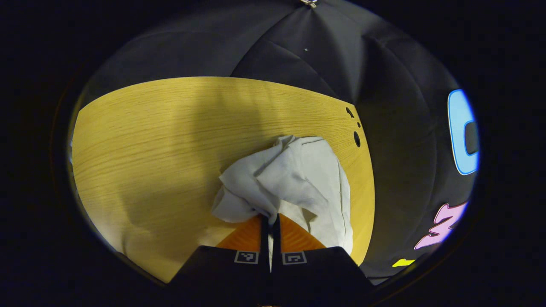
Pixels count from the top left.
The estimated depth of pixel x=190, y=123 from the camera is 4.4in.
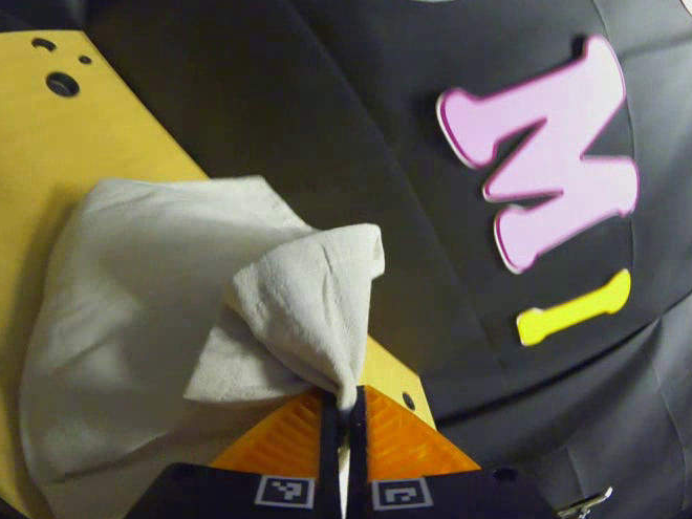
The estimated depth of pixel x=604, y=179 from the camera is 16.6in.
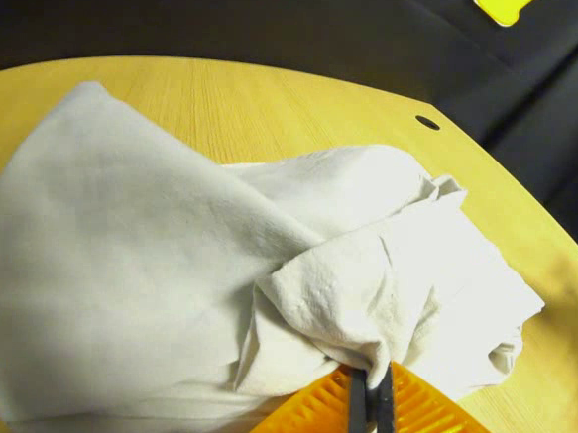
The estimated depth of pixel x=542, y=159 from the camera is 25.0in.
